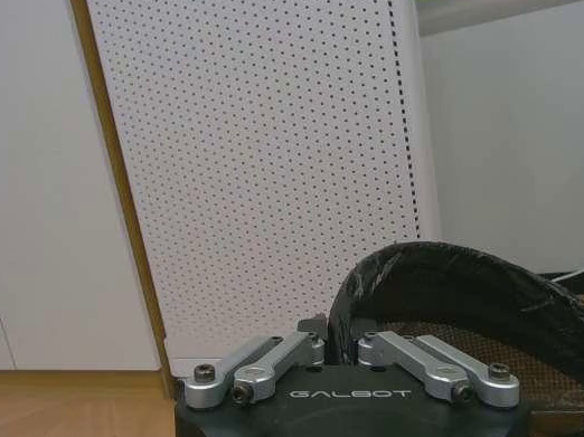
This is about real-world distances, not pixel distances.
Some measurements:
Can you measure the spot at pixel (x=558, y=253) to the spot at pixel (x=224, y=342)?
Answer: Around 0.825 m.
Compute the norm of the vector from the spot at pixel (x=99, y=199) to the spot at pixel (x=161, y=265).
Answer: Around 0.173 m.
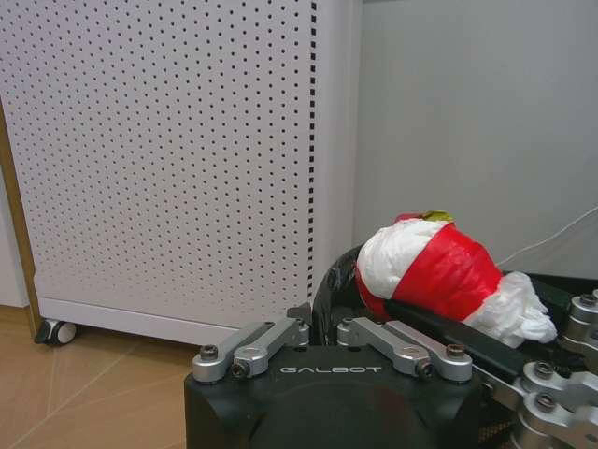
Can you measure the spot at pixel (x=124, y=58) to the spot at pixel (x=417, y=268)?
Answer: Around 0.517 m.
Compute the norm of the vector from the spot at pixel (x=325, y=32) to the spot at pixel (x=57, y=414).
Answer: Around 0.636 m.
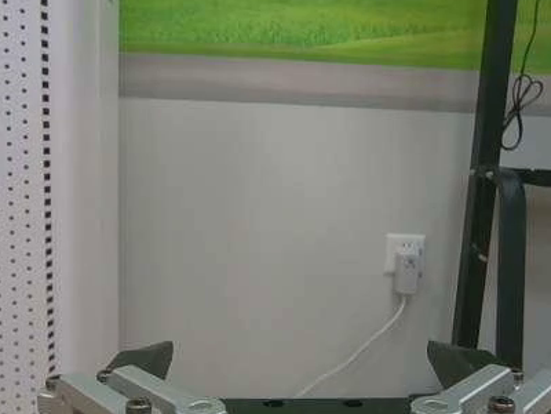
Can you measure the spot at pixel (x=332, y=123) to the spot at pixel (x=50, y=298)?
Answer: Around 0.656 m.
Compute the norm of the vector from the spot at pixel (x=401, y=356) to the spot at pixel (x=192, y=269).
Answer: Around 0.486 m.
